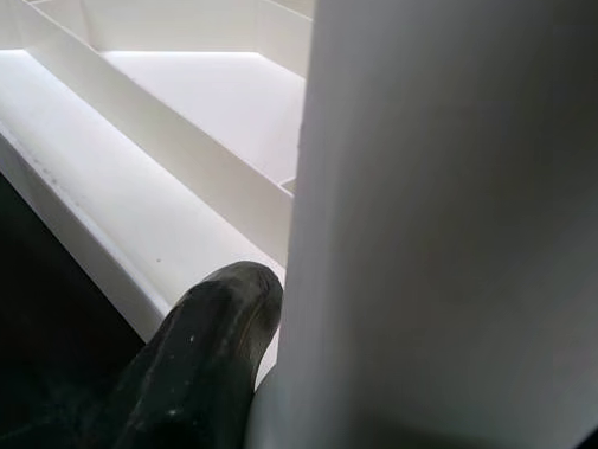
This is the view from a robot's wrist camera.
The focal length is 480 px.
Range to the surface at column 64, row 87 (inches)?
9.1 inches
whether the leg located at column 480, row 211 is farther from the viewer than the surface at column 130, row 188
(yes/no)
No
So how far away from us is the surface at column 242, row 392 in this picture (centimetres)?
6.6 centimetres
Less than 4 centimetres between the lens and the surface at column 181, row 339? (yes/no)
No
